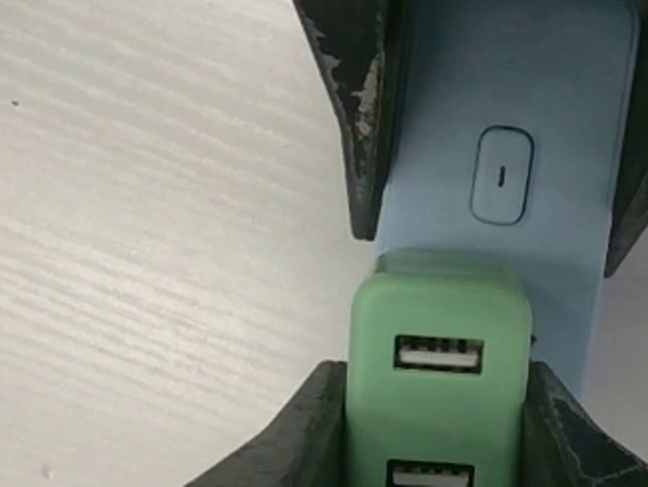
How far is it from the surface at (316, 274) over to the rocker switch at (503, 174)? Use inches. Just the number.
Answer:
3.0
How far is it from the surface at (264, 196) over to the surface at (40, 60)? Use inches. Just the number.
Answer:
2.5
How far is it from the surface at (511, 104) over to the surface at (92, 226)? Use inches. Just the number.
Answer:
4.6
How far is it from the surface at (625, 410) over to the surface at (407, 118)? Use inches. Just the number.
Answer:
4.2
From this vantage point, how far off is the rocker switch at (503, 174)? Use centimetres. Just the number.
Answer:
15.7
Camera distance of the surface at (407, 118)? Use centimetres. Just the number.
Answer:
16.1
